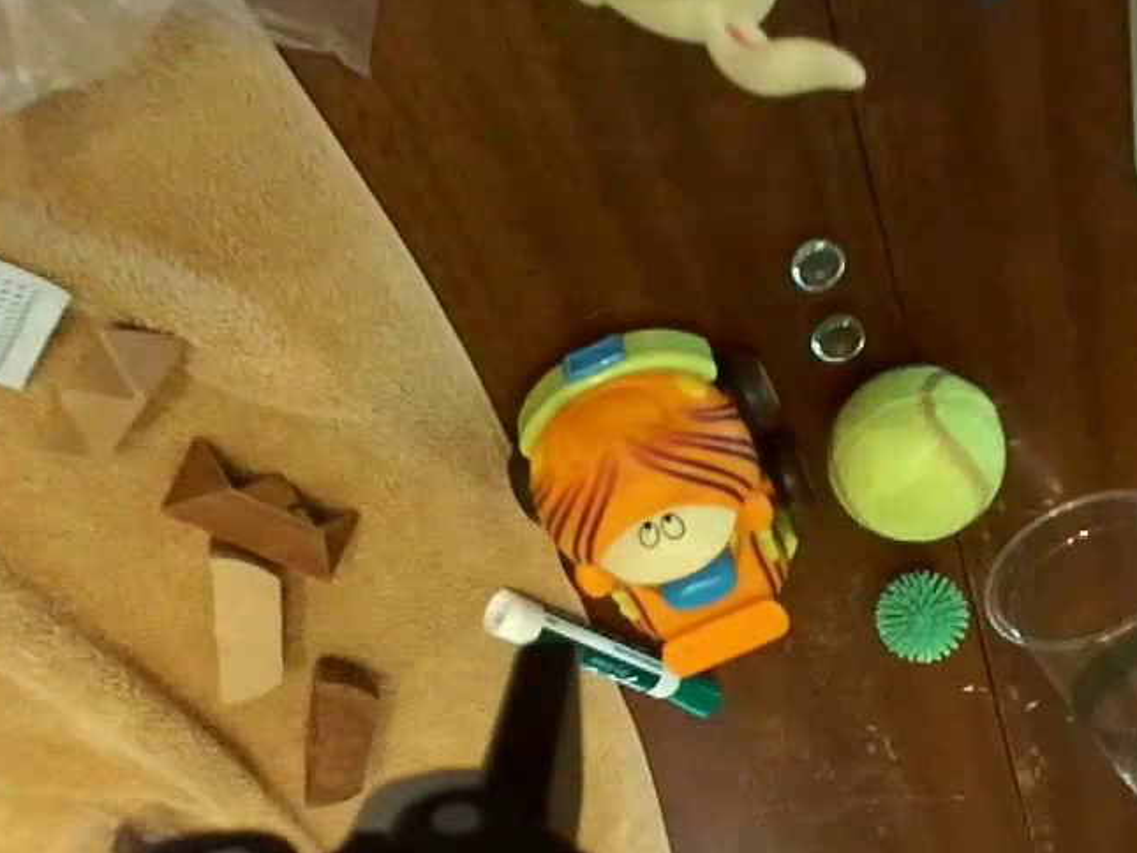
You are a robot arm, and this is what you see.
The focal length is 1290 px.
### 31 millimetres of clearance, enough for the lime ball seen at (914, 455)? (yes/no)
No

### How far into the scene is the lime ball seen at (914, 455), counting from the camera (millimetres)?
Approximately 439 millimetres

